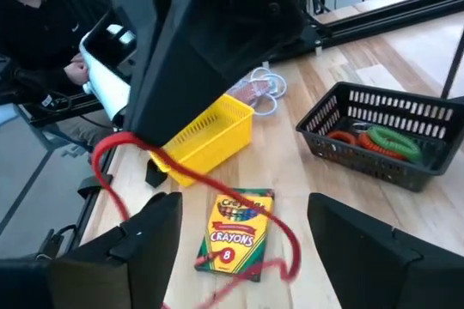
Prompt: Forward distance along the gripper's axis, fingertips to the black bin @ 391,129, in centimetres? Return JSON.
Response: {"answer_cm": 26.5}

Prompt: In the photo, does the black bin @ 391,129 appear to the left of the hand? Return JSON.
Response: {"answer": false}

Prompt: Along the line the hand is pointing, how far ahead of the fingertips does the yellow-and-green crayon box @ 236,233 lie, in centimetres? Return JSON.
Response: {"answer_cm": 17.2}

